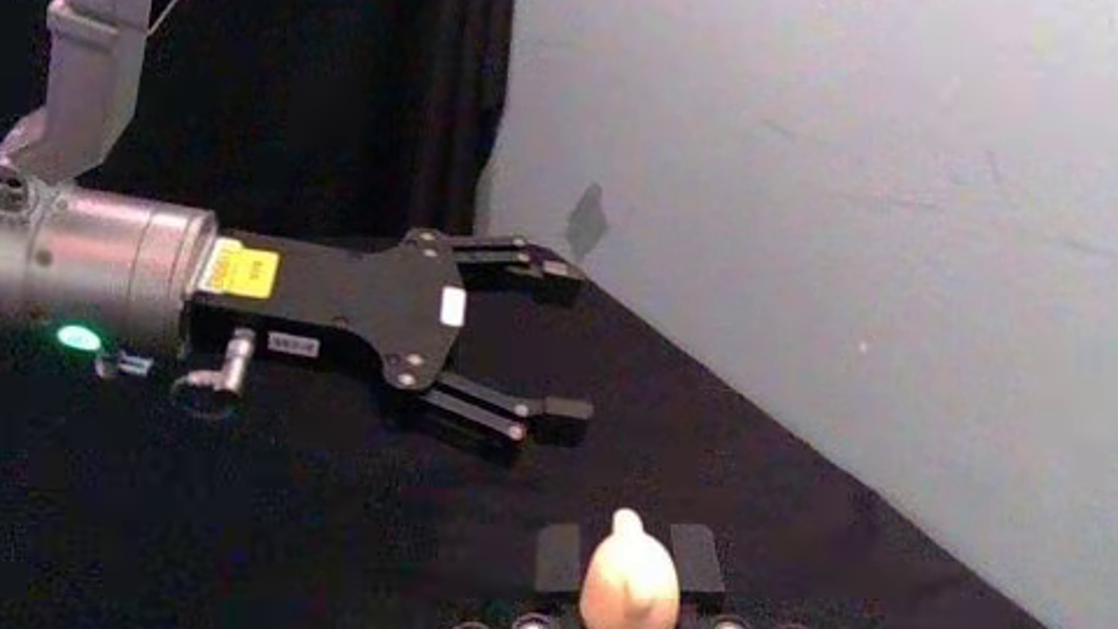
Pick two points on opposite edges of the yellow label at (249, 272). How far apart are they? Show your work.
True size ≈ 2.4 cm
Edges: (211, 263), (276, 279)
Size in pixels = √((276 - 211)² + (279 - 263)²) = 67 px
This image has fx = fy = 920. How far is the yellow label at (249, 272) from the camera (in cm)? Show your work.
Distance from the camera = focal length × true size / size in pixels = 920 × 2.4 / 67 = 33.0 cm
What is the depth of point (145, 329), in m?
0.322
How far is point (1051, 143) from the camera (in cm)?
44.3
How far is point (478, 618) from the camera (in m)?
0.389
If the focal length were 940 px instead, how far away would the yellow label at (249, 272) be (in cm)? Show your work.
Distance from the camera = focal length × true size / size in pixels = 940 × 2.4 / 67 = 33.7 cm
